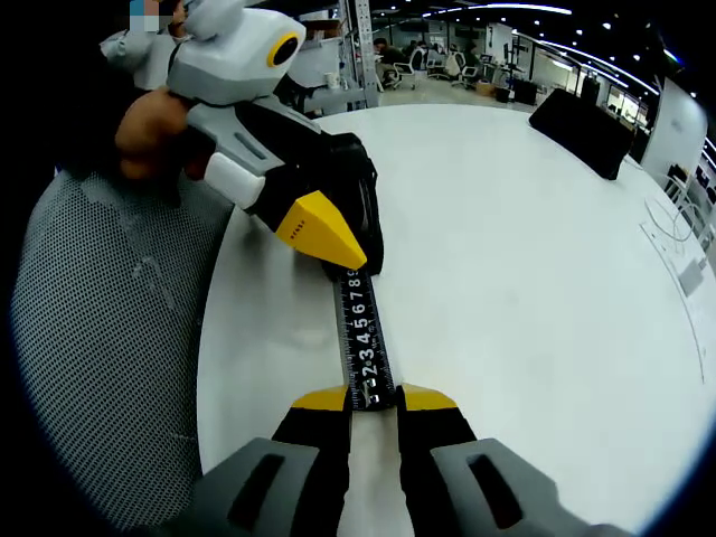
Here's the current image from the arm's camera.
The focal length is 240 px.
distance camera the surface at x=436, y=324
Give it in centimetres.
14.3
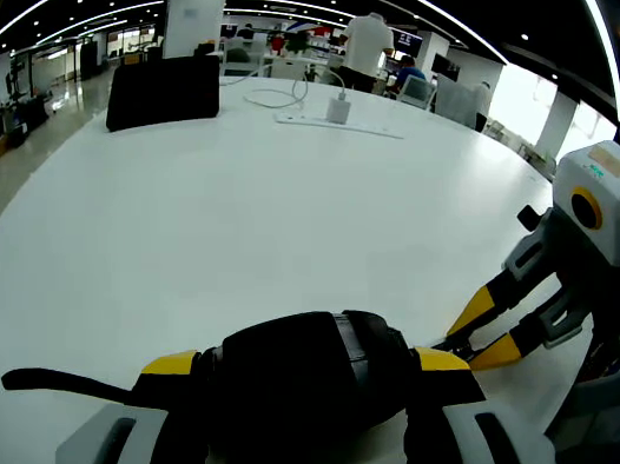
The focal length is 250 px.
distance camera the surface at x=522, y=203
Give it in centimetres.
45.7
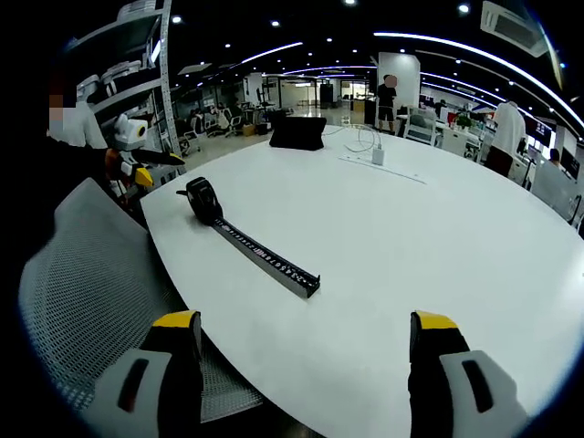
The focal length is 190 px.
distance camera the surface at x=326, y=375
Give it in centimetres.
14.9
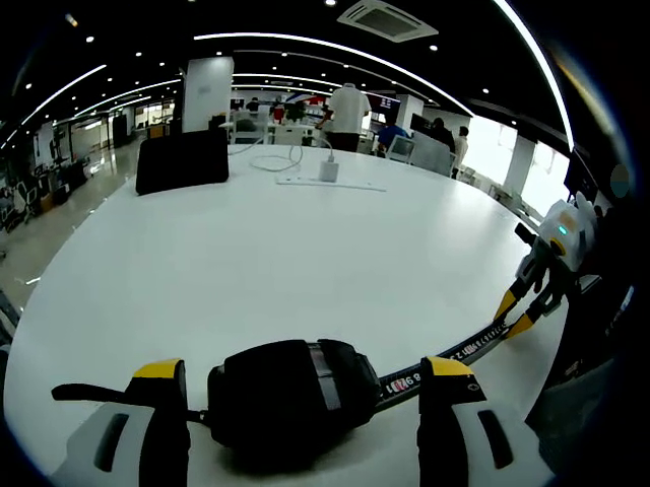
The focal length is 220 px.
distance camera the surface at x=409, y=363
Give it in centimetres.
16.1
